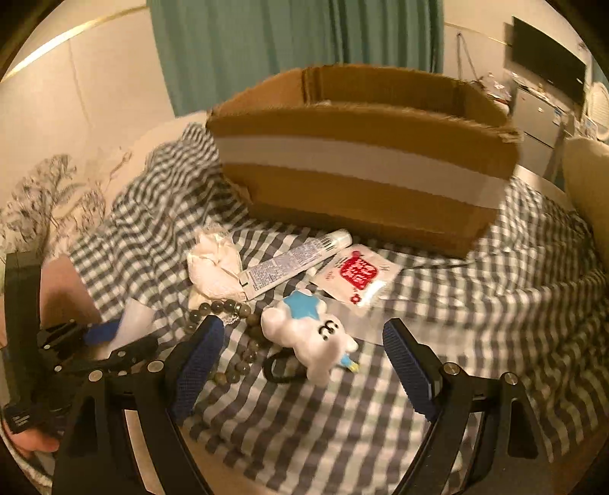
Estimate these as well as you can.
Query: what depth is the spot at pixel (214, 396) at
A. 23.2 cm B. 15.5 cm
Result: B
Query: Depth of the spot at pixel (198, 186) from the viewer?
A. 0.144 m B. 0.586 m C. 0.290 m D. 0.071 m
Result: C
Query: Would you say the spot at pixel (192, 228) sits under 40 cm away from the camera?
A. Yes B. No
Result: A
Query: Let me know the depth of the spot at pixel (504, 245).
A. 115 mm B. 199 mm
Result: B
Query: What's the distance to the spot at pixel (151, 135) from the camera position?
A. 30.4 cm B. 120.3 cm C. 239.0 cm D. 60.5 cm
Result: D
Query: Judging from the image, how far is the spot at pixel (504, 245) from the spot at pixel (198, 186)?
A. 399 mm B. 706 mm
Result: A
